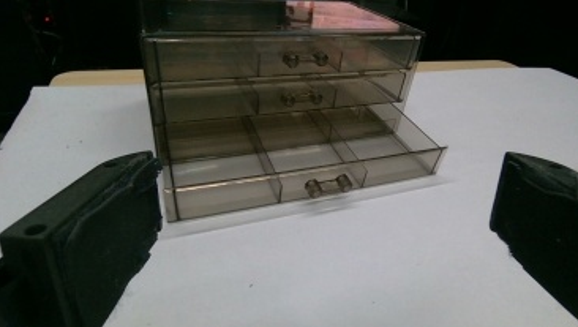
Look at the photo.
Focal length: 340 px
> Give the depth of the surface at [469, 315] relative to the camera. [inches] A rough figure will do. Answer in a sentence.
The surface at [469, 315] lies at roughly 8 inches from the camera.
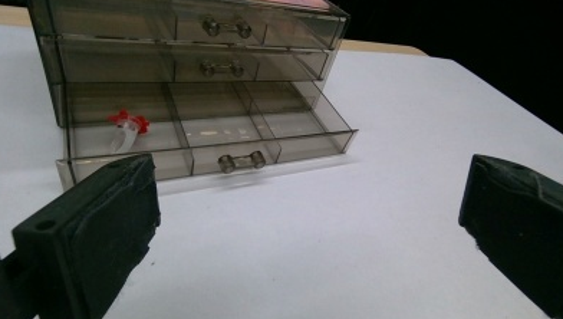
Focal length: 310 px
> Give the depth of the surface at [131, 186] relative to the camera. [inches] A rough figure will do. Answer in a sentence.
The surface at [131, 186] lies at roughly 3 inches from the camera.
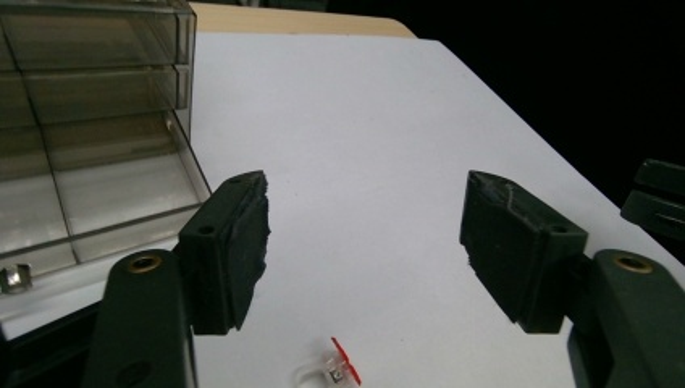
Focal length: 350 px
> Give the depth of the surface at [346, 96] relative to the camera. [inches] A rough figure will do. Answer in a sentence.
The surface at [346, 96] lies at roughly 15 inches from the camera.
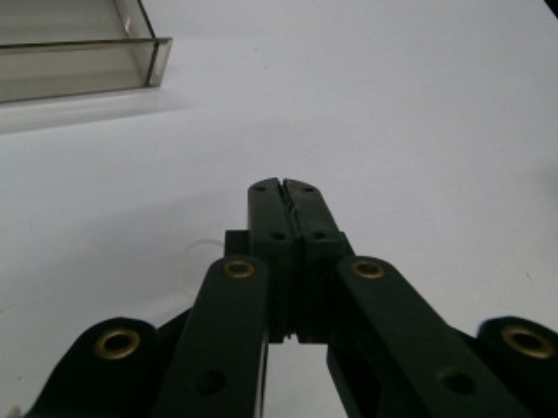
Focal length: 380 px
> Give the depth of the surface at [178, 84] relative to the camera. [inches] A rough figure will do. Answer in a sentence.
The surface at [178, 84] lies at roughly 7 inches from the camera.
